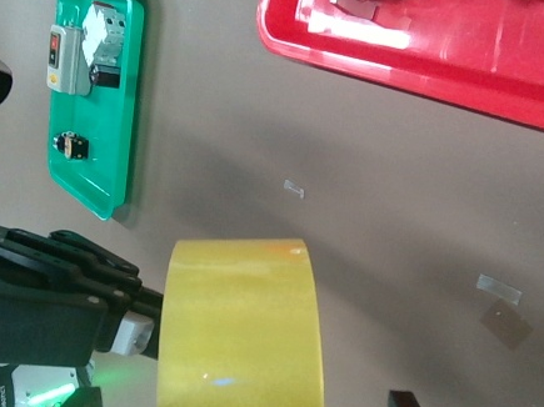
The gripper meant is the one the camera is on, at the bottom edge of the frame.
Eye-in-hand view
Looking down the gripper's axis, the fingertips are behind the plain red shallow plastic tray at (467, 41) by 19 cm.
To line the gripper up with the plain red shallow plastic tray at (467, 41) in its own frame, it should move 14 cm right and 17 cm up.
